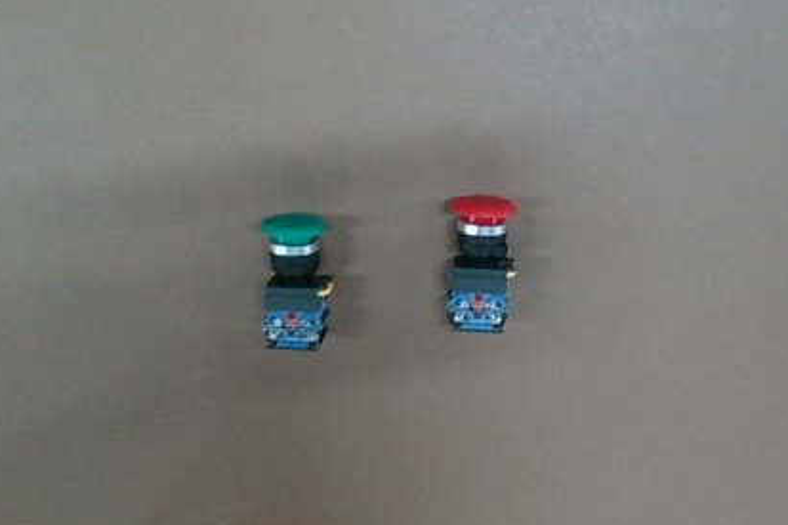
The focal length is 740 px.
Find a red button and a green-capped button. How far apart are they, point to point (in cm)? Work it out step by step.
Red button: pixel (477, 209), depth ≈ 42.9 cm
Green-capped button: pixel (281, 228), depth ≈ 43.1 cm
Gap across the image ≈ 11.5 cm
Depth gap = 43.1 − 42.9 = 0.2 cm
Total distance = √(gap across the image² + depth gap²) = √(11.5² + 0.2²) = 11.5 cm
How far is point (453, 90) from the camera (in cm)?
43.2
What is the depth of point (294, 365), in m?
0.48
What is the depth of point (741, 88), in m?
0.43
